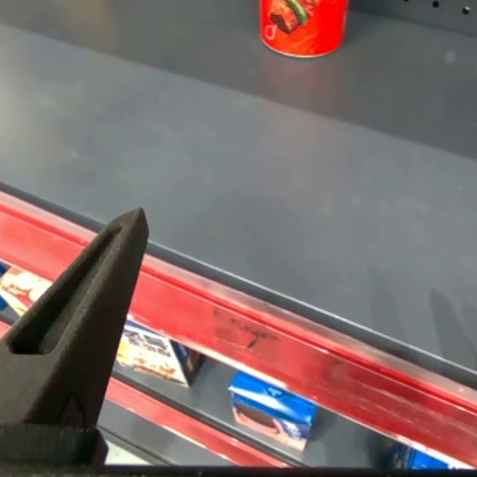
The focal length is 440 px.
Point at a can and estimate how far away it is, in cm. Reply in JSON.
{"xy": [304, 24], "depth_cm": 33.5}
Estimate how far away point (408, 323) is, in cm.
21.1
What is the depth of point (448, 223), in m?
0.249
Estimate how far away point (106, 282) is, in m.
0.093
